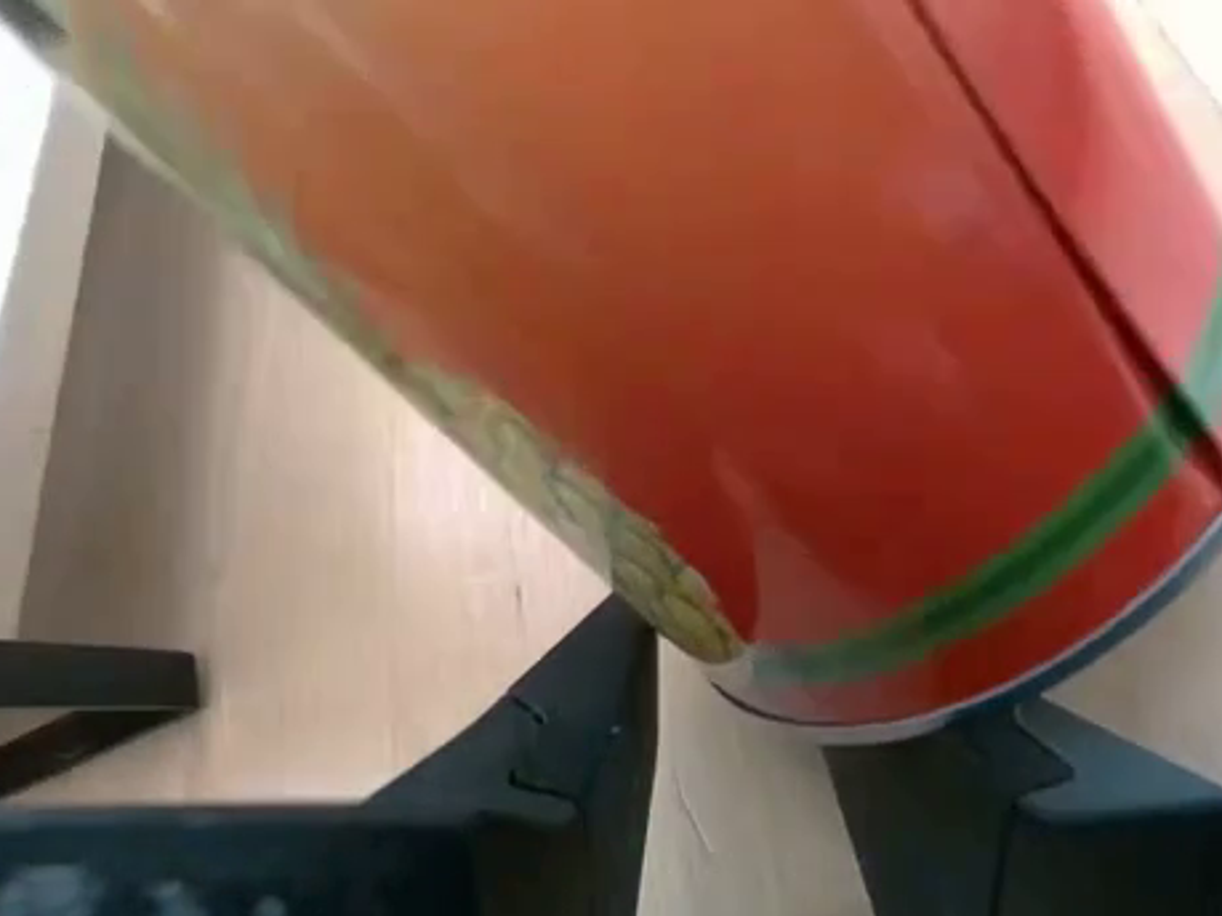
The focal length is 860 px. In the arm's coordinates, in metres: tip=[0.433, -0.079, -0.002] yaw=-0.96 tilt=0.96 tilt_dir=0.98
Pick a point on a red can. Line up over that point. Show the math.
Red can: at (696, 296)
Going straight down, the gripper lands at: (766, 630)
Gap right in the picture ≈ 0.020 m (measured in the arm's xy plane; from this camera angle, the point appears left of the landing spot)
Gap up in the picture ≈ 0.001 m
Picture right, in the arm's axes = (cos(yaw), sin(yaw)) = (cos(-0.96), sin(-0.96)) = (0.574, -0.819)
Picture up, in the arm's axes = (-sin(yaw), cos(yaw)) = (0.819, 0.574)
Move = gap right × picture right + gap up × picture up = 0.020 × (0.574, -0.819) + 0.001 × (0.819, 0.574) = (0.012, -0.016) m
Goal = tip + move = (0.433, -0.079) + (0.012, -0.016) = (0.445, -0.095) m
Distance to move = √(0.012² + (-0.016)²) = 0.02000 m
Lined up before moving (within 0.02 m)? 0.02000 ≥ 0.02, so no
